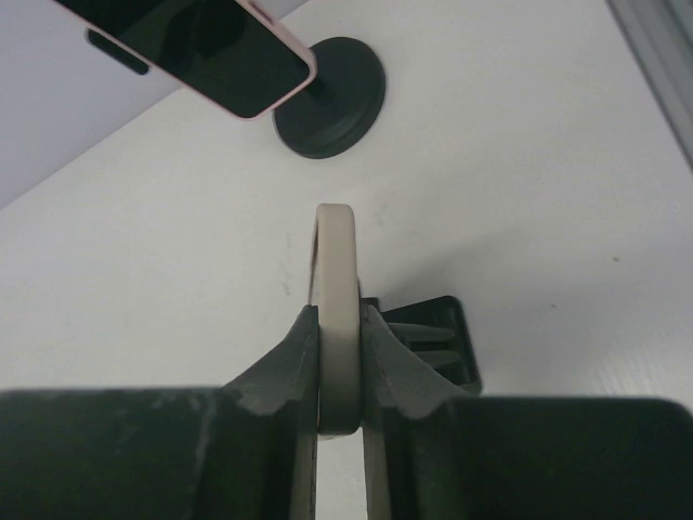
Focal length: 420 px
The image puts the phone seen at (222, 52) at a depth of 25.4 cm.
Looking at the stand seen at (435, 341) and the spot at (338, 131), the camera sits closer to the stand seen at (435, 341).
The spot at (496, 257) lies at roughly 28.8 cm from the camera.
